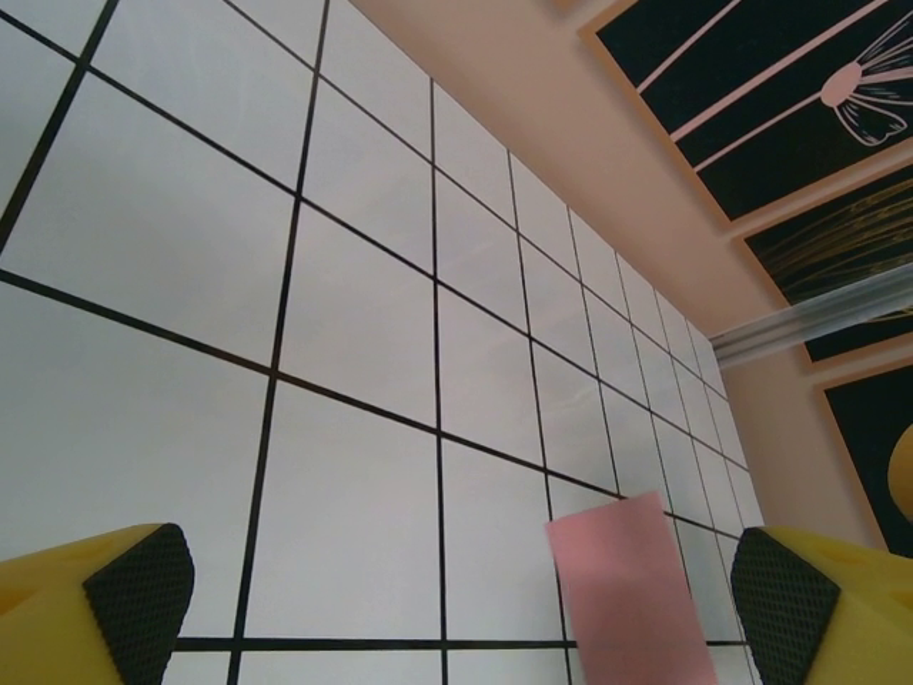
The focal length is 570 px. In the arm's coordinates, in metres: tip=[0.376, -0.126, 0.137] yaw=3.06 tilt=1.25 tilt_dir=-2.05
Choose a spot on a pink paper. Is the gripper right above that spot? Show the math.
Pink paper: pixel (629, 605)
Spot straight below the gripper: (130, 628)
Gap right in the image ~ 0.250 m
Gap up in the image ~ 0.034 m
Image right, in the arm's axes = (cos(yaw), sin(yaw)) = (cos(3.06), sin(3.06)) = (-0.997, 0.082)
Image up, in the arm's axes = (-sin(yaw), cos(yaw)) = (-0.082, -0.997)
Move = gap right * image right + gap up * image up = 0.250 * (-0.997, 0.082) + 0.034 * (-0.082, -0.997) = (-0.252, -0.013) m
Goal = tip + move = (0.376, -0.126) + (-0.252, -0.013) = (0.124, -0.139) m
Length of the move = sqrt((-0.252)**2 + (-0.013)**2) = 0.252 m
Lined up (within 0.02 m)? 0.252 >= 0.02, so no
